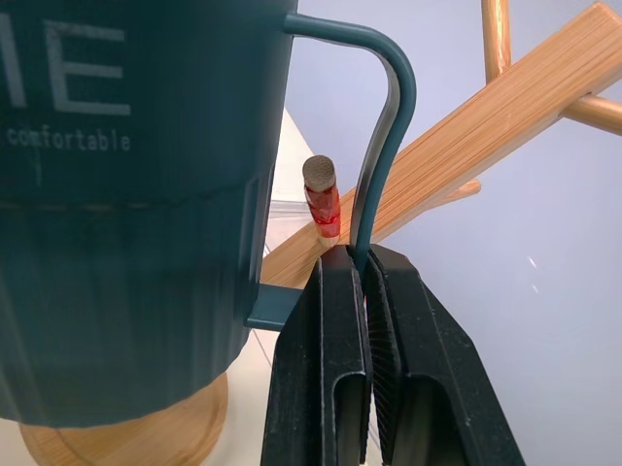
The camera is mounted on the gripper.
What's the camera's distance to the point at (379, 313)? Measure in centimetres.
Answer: ~7.3 cm
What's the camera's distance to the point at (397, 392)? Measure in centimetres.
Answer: ~6.0 cm
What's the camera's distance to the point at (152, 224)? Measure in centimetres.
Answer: ~6.6 cm
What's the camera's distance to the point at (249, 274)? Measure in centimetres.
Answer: ~9.6 cm
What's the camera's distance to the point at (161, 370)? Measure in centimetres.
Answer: ~8.5 cm
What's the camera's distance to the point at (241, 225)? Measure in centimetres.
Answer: ~8.2 cm
